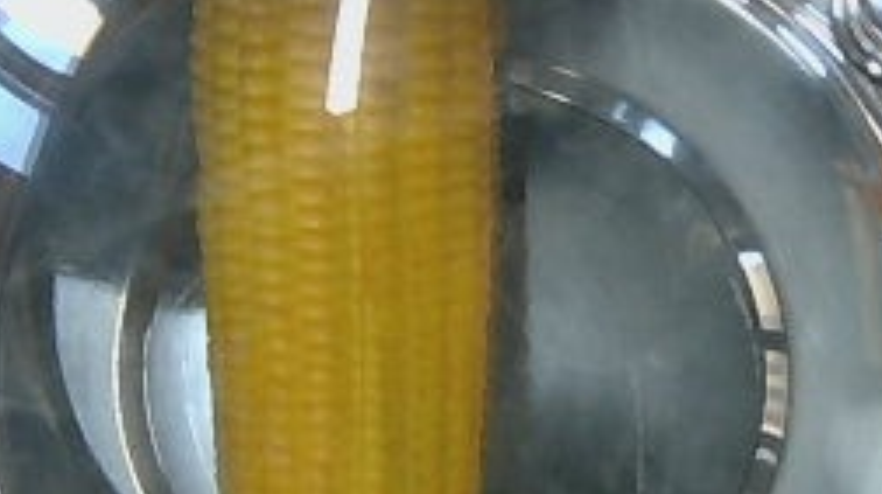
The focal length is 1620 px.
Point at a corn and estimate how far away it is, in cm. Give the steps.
Pixel: (344, 68)
Edges: (215, 388), (484, 388)
Size in pixels = 484 - 215 = 269 px
Actual size ≈ 4.7 cm
Depth = focal length * actual size / size in pixels = 1620 * 4.7 / 269 = 28.3 cm
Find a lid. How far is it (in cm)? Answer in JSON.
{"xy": [852, 138], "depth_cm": 26.6}
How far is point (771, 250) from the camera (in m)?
0.298
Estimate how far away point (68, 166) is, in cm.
23.9
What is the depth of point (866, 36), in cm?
23.8
